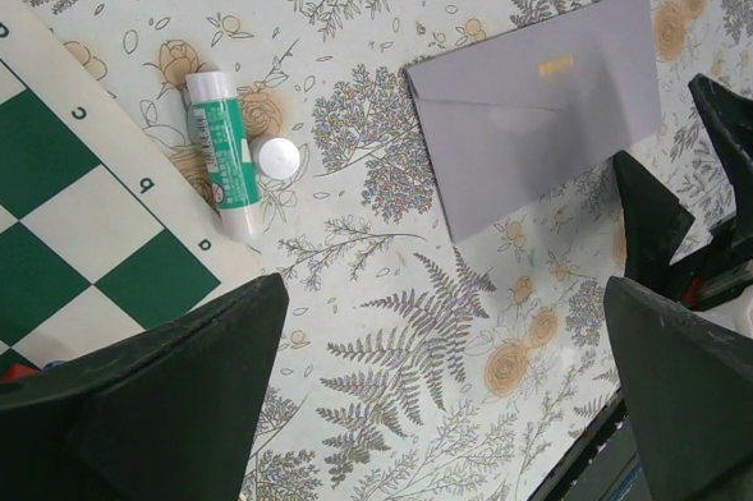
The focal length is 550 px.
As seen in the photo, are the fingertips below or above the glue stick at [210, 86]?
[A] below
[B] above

[A] below

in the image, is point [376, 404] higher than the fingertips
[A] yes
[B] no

[B] no

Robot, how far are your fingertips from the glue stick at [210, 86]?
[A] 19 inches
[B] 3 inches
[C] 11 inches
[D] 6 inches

[D] 6 inches

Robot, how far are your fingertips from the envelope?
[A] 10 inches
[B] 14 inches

[A] 10 inches

